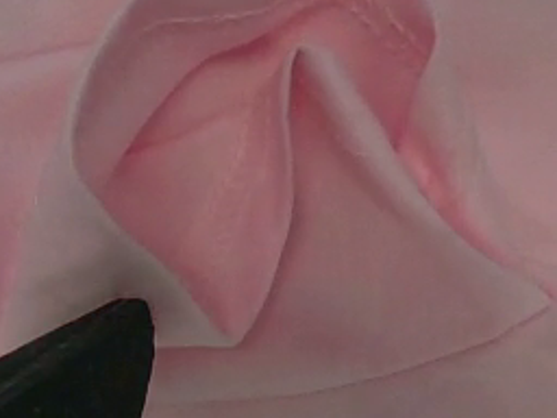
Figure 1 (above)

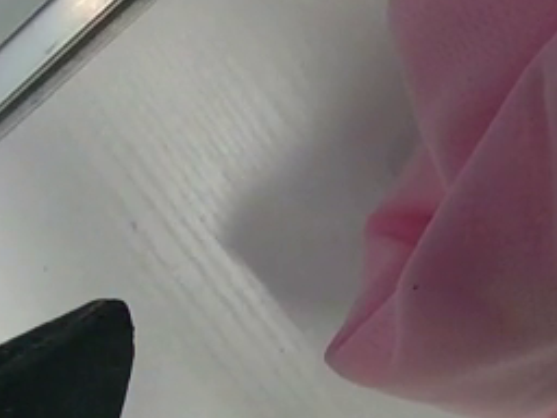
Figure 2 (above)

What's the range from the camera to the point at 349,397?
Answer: 7.0 in.
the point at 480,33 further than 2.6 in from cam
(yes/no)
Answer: Yes.
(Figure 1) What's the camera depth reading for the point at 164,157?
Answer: 7.0 in.
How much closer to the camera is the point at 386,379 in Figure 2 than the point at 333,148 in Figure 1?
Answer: 1.8 in.
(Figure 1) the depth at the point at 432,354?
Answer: 7.7 in.
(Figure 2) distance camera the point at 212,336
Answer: 7.3 in.
